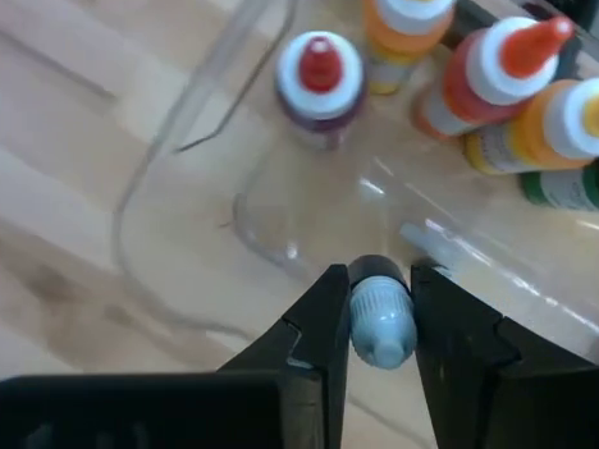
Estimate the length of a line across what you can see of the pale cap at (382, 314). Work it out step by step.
Physical span ~ 2.2 cm
Opposite edges: (381, 275), (385, 368)
Span in the image = sqrt((385 - 381)**2 + (368 - 275)**2) = 93 px
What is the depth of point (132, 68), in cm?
23.0
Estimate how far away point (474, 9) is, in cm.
22.0
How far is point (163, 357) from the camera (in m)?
0.240
